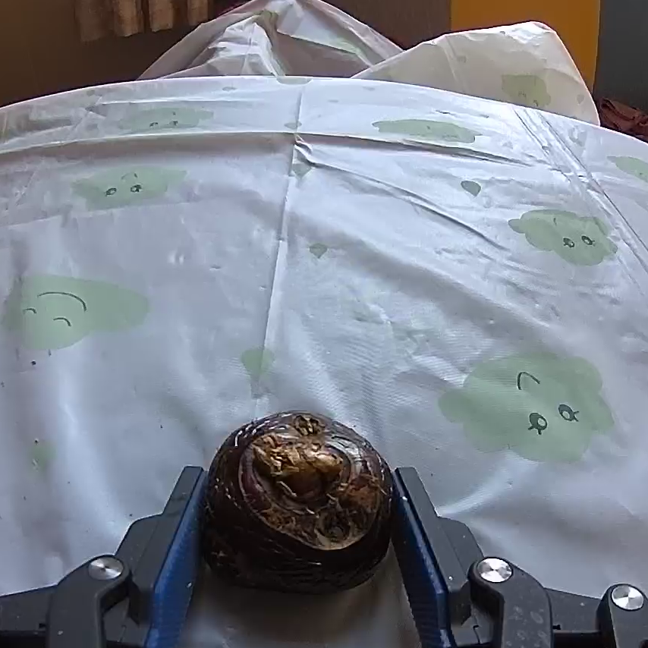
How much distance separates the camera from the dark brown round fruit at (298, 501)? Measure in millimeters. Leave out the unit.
99
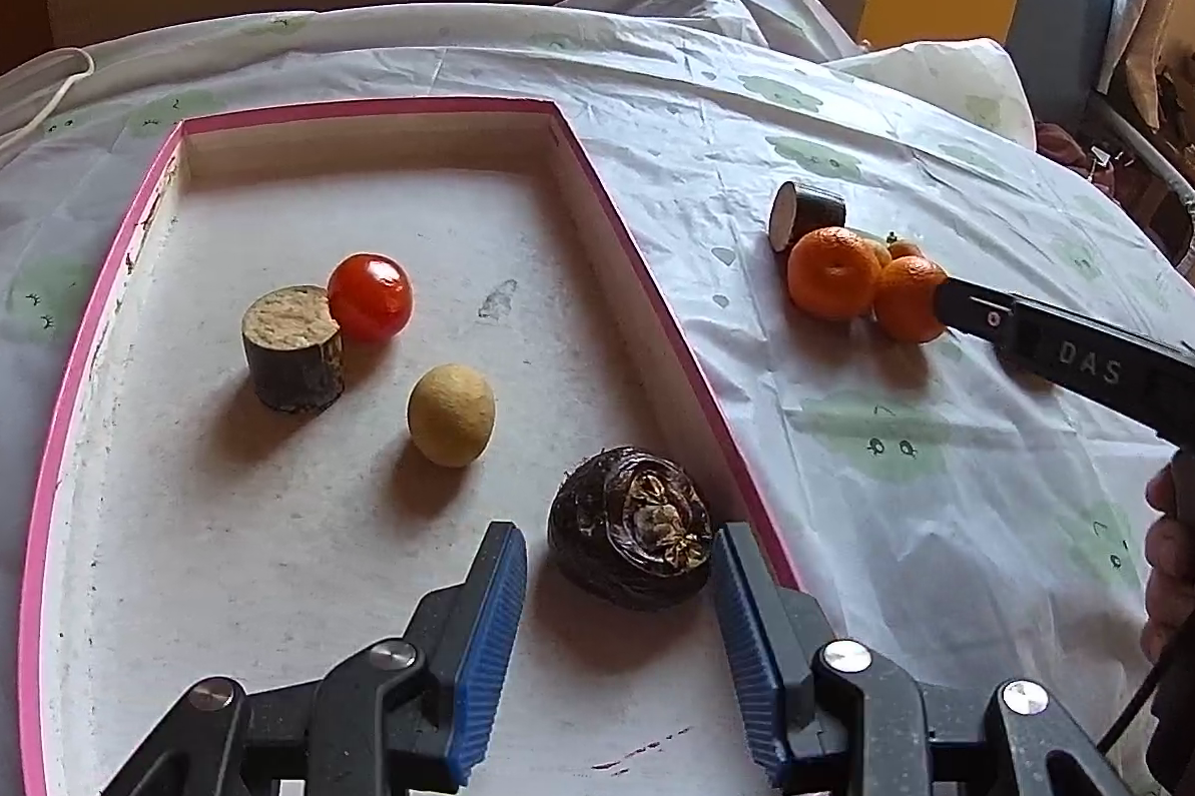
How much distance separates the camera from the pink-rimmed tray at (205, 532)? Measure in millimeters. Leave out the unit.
139
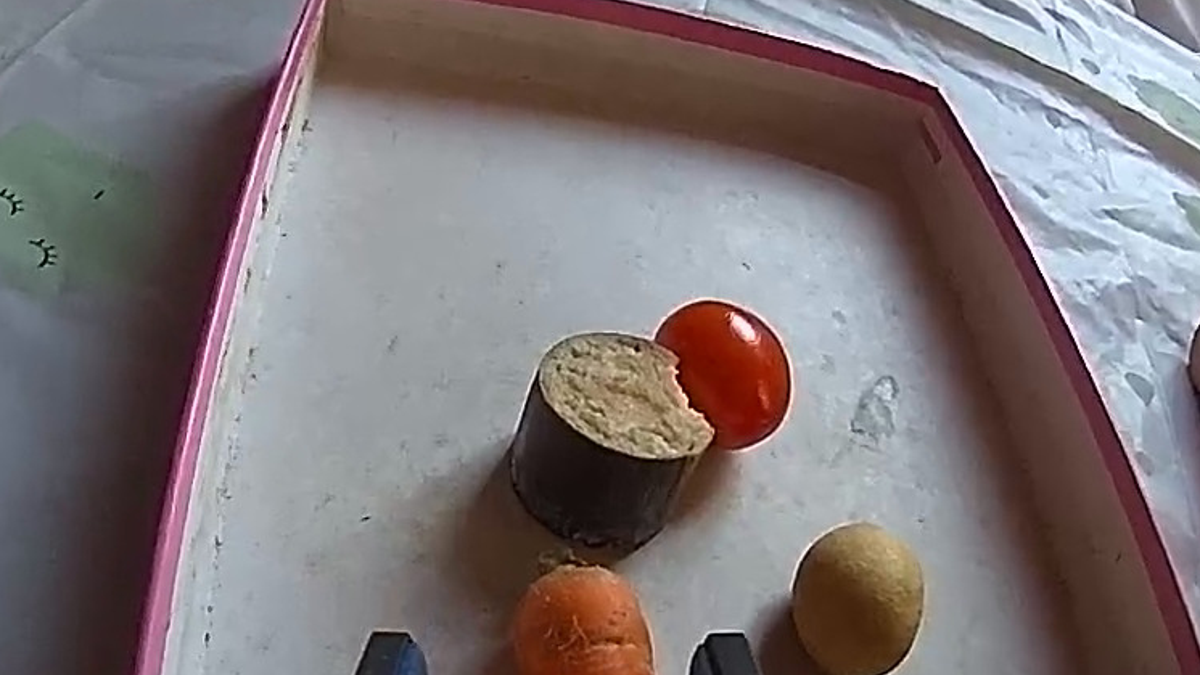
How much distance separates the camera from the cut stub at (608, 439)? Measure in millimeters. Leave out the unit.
167
